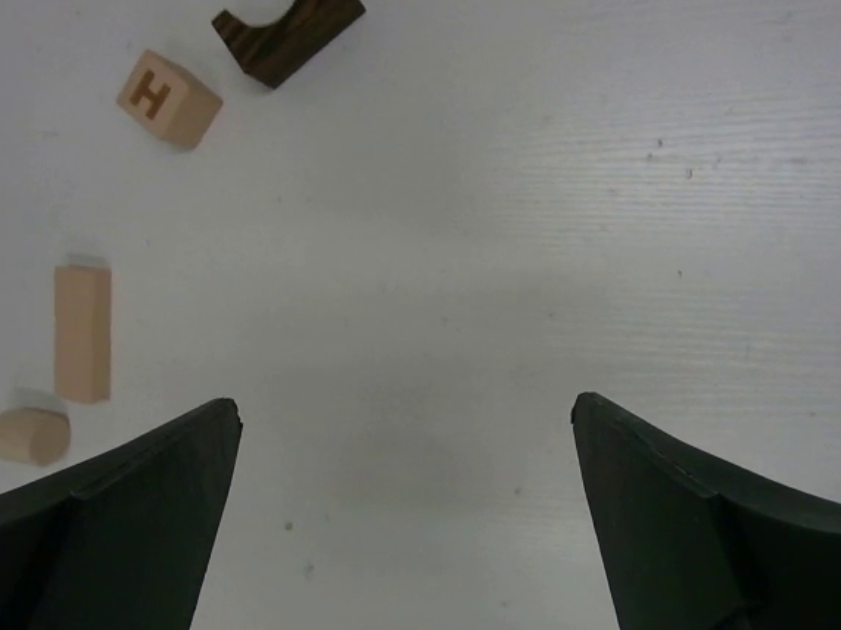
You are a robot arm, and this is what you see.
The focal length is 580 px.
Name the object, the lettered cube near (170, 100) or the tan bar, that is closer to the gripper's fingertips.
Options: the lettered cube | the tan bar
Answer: the lettered cube
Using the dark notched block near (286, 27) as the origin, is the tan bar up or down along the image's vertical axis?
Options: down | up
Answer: down
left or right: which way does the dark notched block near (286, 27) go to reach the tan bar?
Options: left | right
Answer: left
